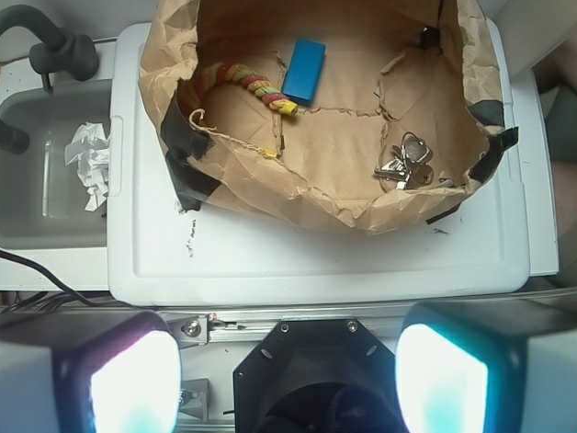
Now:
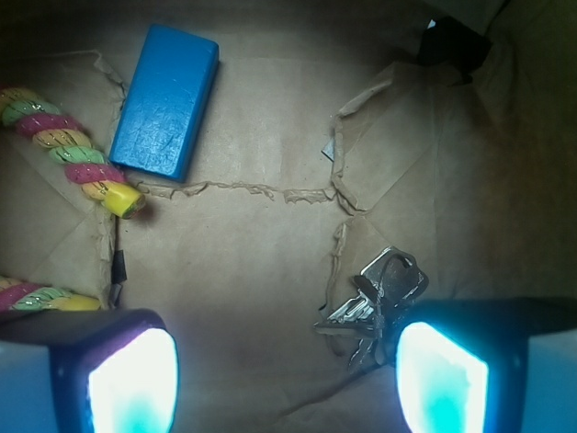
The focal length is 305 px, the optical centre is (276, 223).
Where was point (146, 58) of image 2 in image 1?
[296, 52]
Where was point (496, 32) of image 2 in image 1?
[442, 27]
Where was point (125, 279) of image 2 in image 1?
[284, 148]
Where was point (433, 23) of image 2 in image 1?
[425, 28]
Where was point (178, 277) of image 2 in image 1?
[307, 148]
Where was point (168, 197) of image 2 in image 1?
[303, 113]
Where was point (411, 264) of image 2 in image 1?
[422, 143]
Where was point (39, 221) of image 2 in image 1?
[247, 122]
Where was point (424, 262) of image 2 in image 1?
[431, 145]
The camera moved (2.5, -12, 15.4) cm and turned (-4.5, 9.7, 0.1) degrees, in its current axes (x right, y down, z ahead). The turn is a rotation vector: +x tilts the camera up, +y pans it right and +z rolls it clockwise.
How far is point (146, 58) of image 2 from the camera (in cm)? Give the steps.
Match in image 1: (296, 52)
Lens distortion: too large to triangulate
Depth by eye ~ 12.0 cm
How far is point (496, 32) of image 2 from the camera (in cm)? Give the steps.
Match in image 1: (442, 27)
Lens distortion: too large to triangulate
Depth by eye ~ 9.2 cm
